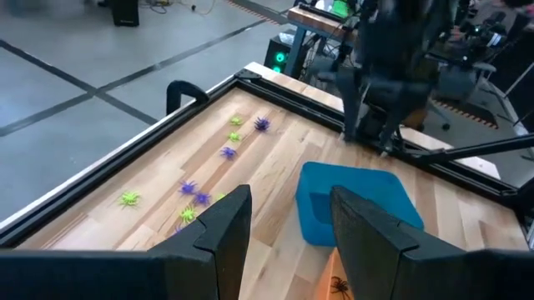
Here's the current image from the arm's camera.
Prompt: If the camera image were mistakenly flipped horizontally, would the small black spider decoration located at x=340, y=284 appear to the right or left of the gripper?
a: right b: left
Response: b

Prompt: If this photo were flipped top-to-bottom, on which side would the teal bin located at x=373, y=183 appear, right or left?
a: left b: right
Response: b

